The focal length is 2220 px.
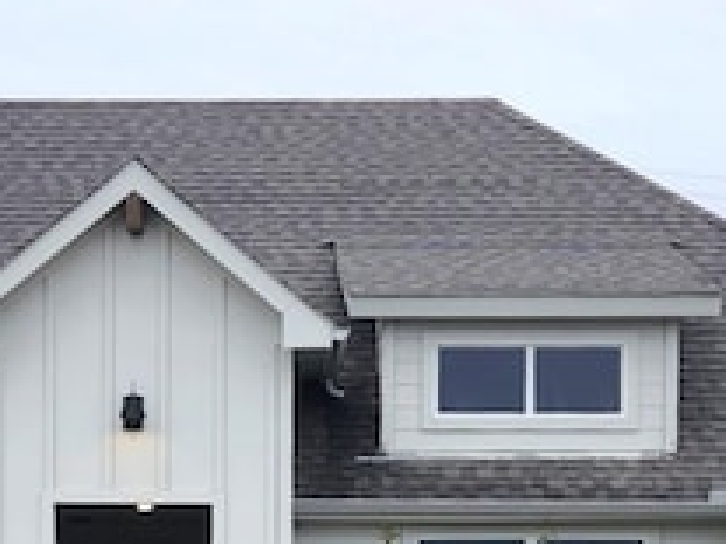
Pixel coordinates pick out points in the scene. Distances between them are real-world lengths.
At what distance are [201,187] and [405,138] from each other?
2.35 meters

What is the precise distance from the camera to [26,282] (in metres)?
16.7

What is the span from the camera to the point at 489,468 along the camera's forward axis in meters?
18.1

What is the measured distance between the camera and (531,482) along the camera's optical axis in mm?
17968

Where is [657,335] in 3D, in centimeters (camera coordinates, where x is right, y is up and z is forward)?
(243, -52, 1842)

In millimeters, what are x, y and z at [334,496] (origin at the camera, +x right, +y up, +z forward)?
(-224, -1792, 17656)

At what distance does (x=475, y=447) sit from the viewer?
1830 centimetres

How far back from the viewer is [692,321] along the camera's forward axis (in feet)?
65.6

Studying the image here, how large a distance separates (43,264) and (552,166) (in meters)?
6.78

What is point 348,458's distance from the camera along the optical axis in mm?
18219

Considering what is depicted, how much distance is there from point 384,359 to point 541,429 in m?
1.42

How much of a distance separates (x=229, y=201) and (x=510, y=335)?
13.0ft

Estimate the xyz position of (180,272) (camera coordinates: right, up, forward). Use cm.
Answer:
(-140, 0, 1693)

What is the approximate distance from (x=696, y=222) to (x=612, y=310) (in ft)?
11.5

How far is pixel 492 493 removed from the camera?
1783 centimetres

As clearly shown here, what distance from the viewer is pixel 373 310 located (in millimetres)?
18041

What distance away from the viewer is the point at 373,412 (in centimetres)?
1873

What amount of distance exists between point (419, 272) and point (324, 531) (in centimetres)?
242
